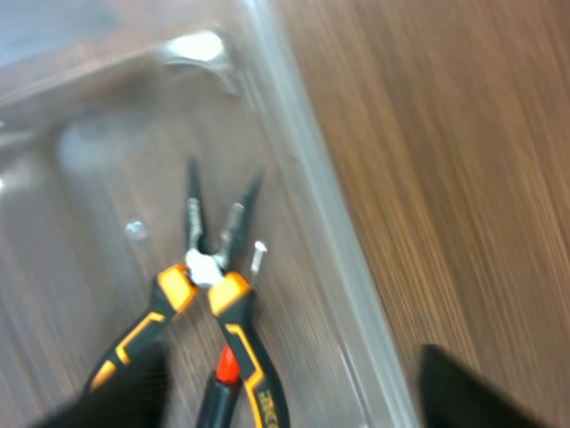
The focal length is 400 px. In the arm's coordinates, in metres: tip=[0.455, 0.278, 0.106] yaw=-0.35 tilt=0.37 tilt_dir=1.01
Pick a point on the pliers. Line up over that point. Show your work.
Pliers: pixel (203, 272)
Going straight down, the gripper lands at: (278, 268)
Gap right in the picture ≈ -0.036 m
Gap up in the picture ≈ 0.002 m
Picture right, in the arm's axes = (cos(yaw), sin(yaw)) = (cos(-0.35), sin(-0.35)) = (0.939, -0.343)
Picture up, in the arm's axes = (-sin(yaw), cos(yaw)) = (0.343, 0.939)
Move = gap right × picture right + gap up × picture up = -0.036 × (0.939, -0.343) + 0.002 × (0.343, 0.939) = (-0.033, 0.014) m
New position = tip + move = (0.455, 0.278) + (-0.033, 0.014) = (0.422, 0.292) m
Distance to move = √((-0.033)² + 0.014²) = 0.036 m
Lined up already (within 0.02 m)? 0.036 ≥ 0.02, so no
